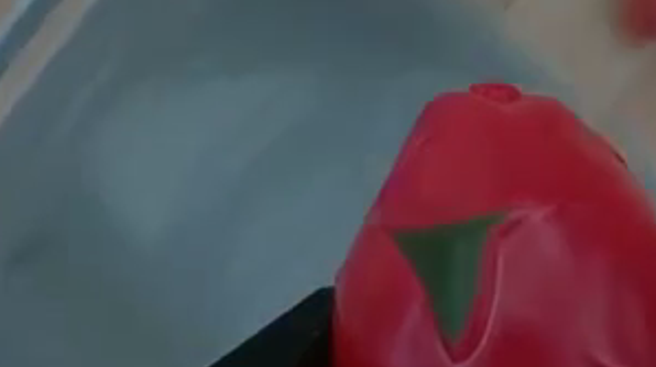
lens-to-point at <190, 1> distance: 8 inches
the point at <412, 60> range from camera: 8 inches
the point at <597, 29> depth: 8 inches
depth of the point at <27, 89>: 8 inches
